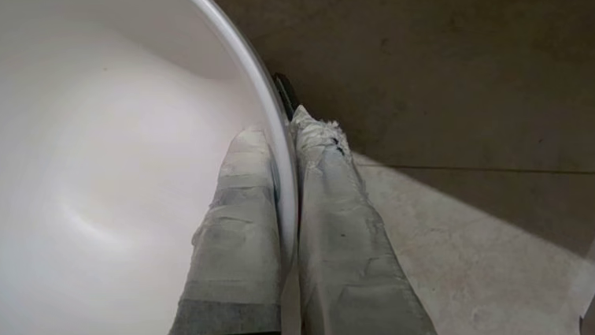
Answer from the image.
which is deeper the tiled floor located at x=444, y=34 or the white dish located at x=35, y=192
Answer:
The farther one is the tiled floor.
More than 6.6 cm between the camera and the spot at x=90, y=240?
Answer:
yes
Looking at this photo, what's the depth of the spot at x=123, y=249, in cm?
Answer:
Somewhere near 15.9 cm.
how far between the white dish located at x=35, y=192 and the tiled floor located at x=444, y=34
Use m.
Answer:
They're about 0.603 m apart.
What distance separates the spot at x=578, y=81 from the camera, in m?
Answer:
0.636 m, roughly.
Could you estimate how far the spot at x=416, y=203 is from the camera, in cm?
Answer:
About 69.4 cm from the camera.
